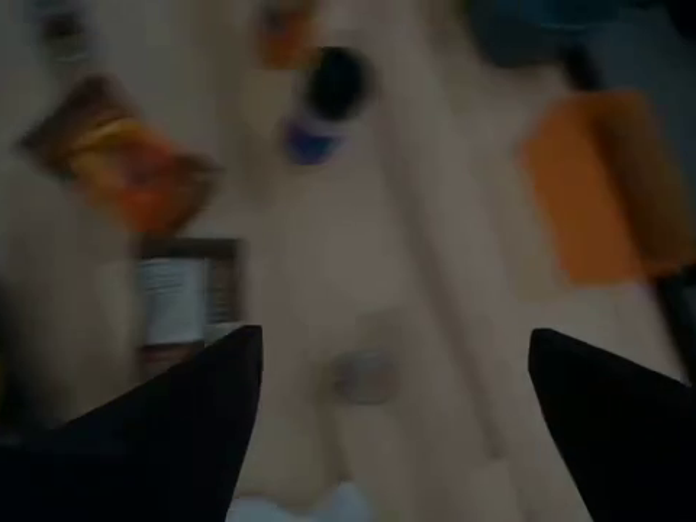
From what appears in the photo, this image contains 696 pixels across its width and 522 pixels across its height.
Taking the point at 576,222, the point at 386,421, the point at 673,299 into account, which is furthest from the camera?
the point at 673,299

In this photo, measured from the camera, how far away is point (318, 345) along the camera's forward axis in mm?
377

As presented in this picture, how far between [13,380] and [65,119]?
7.41 inches

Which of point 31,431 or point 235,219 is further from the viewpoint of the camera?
point 235,219

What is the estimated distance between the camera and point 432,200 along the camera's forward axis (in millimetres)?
446

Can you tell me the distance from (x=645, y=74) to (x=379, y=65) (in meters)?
2.190

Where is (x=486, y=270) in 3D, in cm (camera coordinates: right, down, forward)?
(13.2, 0.9, 44.6)

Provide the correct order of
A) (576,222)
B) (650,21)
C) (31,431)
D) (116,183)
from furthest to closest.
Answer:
(650,21) → (576,222) → (116,183) → (31,431)

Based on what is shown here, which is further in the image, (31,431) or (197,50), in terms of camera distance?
(197,50)

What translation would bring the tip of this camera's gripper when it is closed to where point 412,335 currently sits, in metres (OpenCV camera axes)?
(0.042, 0.045, 0.297)

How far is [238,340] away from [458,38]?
1.653ft

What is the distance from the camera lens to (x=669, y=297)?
504mm

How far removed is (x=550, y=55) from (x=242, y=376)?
1.745ft

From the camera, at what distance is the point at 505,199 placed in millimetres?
474

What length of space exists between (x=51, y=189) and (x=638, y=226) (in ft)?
1.836

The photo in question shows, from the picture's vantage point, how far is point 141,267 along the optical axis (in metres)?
0.345

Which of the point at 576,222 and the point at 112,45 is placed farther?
the point at 576,222

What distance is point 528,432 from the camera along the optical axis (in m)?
0.418

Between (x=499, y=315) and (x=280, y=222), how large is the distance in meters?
0.219

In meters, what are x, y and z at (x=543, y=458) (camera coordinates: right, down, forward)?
(0.175, 0.178, 0.416)

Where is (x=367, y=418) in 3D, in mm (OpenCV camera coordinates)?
(16, 126, 375)

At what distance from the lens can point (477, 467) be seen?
1.295ft

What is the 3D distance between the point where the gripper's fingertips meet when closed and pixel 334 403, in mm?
278

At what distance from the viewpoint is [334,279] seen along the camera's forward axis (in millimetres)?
395

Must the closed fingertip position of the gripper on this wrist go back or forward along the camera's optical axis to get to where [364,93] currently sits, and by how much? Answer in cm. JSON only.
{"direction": "forward", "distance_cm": 20.5}

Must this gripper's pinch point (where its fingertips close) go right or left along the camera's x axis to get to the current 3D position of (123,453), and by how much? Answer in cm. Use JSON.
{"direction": "left", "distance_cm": 4.0}

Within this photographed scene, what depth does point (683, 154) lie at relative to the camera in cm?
203.4
